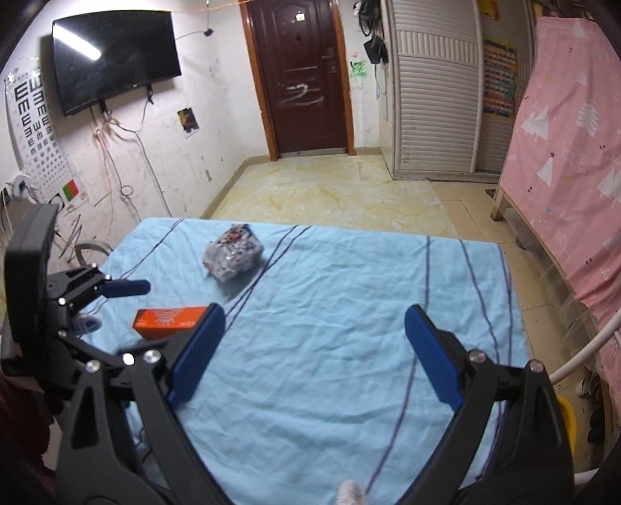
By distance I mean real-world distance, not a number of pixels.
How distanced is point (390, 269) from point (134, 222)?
1311mm

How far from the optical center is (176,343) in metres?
0.07

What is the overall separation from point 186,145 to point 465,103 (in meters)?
2.13

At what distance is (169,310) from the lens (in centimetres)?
19.3

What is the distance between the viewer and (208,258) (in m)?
0.25

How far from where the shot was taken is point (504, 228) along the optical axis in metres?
1.28

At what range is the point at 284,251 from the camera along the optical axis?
0.27 metres

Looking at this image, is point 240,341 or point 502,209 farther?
point 502,209

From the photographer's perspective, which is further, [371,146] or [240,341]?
[371,146]

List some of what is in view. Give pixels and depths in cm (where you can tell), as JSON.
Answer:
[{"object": "panelled wooden door", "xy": [305, 78], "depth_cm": 191.2}, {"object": "wall-mounted flat TV screen", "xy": [115, 56]}, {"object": "floor tiles", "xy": [330, 194], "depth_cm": 181.9}]

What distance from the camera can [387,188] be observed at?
1793 mm

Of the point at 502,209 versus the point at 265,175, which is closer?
the point at 502,209

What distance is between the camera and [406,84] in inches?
52.51

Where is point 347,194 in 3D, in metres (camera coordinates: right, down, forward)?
(0.253, -0.391, 1.797)

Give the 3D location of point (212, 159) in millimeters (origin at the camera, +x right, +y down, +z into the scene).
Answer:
(-877, -729, 1828)

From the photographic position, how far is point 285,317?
0.21m

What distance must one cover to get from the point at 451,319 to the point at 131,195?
4.585 ft

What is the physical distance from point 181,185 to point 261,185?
0.79m
